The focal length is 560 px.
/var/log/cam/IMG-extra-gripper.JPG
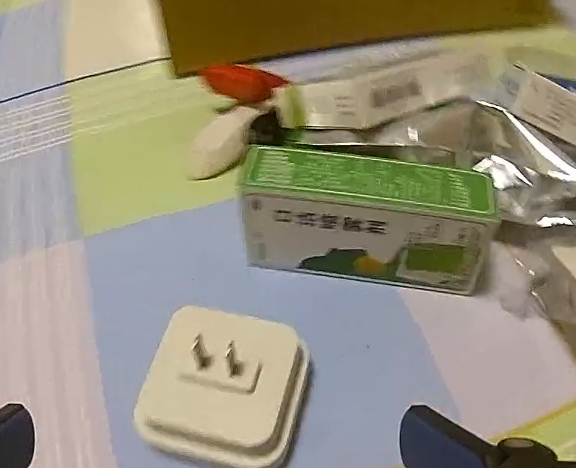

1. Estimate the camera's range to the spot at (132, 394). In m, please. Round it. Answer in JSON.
{"answer_m": 0.24}
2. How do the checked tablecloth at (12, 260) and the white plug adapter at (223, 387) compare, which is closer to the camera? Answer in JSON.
{"answer": "white plug adapter"}
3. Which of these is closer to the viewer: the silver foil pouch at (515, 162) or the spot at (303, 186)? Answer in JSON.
{"answer": "spot at (303, 186)"}
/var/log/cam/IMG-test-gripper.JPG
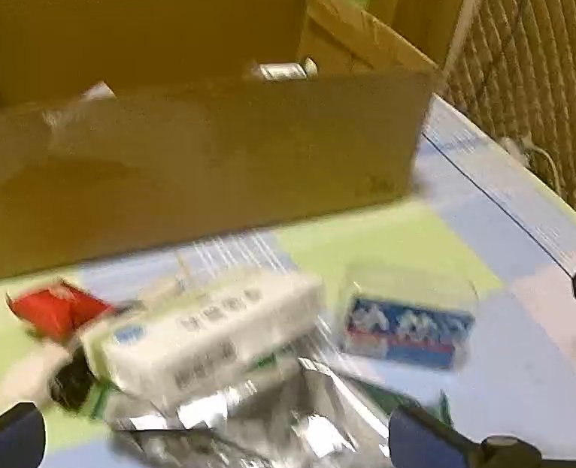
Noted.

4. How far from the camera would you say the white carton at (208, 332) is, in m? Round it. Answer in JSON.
{"answer_m": 0.27}
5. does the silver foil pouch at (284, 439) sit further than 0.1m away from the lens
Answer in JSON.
{"answer": true}
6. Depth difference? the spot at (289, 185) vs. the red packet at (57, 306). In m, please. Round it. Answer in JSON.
{"answer_m": 0.10}
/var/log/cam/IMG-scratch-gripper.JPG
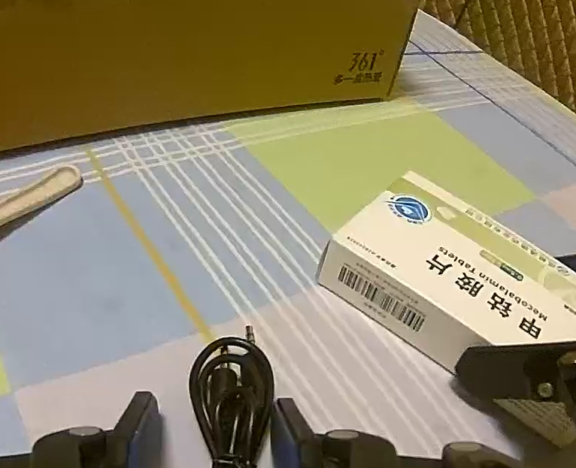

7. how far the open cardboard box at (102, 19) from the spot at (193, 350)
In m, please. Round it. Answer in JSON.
{"answer_m": 0.15}
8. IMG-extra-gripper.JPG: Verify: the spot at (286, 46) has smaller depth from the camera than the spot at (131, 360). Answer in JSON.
{"answer": false}
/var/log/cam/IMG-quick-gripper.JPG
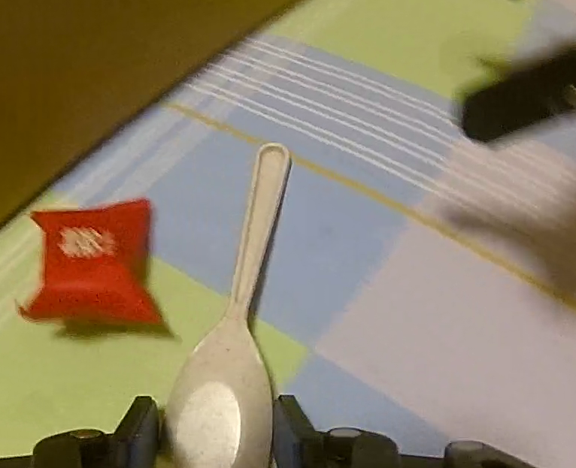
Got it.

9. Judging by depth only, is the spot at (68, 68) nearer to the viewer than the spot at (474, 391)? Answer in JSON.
{"answer": false}
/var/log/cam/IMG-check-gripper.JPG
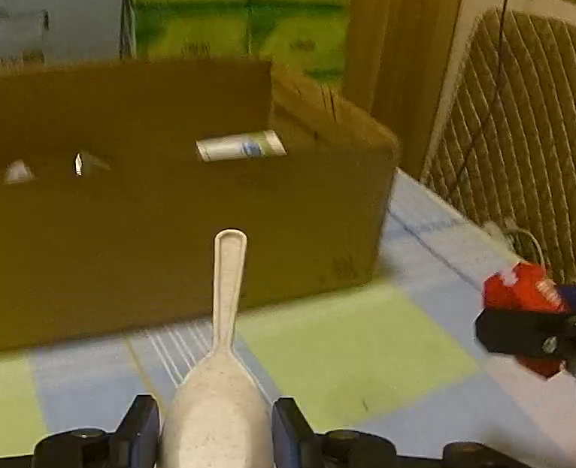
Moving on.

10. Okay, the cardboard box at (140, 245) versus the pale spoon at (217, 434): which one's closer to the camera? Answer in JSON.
{"answer": "pale spoon"}
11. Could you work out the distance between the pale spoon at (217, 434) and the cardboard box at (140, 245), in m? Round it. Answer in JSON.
{"answer_m": 0.21}
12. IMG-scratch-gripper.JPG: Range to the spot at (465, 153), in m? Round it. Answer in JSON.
{"answer_m": 0.34}
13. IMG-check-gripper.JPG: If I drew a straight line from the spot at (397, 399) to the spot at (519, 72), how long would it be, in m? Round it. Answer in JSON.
{"answer_m": 0.79}
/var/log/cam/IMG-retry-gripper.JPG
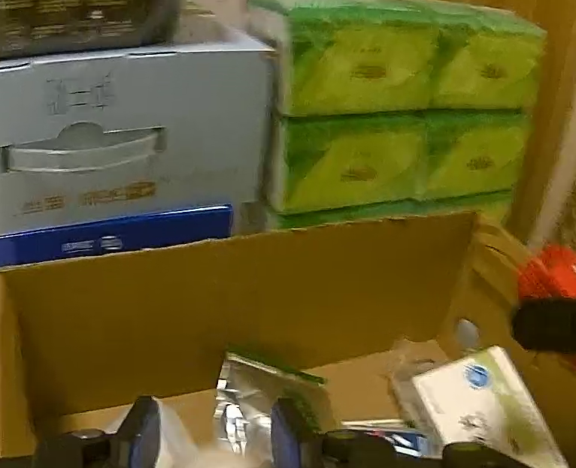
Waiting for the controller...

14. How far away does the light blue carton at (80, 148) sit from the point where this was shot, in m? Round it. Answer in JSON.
{"answer_m": 0.36}
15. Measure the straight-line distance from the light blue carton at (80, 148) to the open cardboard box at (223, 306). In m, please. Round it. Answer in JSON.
{"answer_m": 0.15}
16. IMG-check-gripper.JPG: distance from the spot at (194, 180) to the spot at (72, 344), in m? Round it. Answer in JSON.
{"answer_m": 0.14}
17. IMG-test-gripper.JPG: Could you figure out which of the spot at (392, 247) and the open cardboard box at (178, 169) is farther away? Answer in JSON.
{"answer": "spot at (392, 247)"}
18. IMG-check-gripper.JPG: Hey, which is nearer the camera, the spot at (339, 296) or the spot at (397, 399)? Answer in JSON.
{"answer": "spot at (397, 399)"}
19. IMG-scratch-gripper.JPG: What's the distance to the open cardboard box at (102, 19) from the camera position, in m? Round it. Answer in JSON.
{"answer_m": 0.23}
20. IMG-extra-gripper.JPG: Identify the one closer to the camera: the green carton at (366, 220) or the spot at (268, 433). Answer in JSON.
{"answer": "spot at (268, 433)"}
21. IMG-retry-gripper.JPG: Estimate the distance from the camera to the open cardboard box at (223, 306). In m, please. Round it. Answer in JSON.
{"answer_m": 0.35}
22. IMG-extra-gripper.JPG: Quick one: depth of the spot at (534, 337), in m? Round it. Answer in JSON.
{"answer_m": 0.26}
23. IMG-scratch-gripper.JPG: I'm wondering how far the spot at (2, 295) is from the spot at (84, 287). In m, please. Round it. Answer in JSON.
{"answer_m": 0.03}
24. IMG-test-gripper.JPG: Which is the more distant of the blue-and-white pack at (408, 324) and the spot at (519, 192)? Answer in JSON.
{"answer": "spot at (519, 192)"}
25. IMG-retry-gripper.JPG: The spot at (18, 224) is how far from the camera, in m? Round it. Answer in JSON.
{"answer_m": 0.37}
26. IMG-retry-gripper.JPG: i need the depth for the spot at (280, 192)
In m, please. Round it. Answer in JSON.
{"answer_m": 0.44}
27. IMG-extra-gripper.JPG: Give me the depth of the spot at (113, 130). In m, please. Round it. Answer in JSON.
{"answer_m": 0.37}
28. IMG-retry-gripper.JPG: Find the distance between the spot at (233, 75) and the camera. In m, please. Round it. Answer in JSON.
{"answer_m": 0.39}
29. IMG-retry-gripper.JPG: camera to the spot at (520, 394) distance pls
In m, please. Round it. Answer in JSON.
{"answer_m": 0.32}
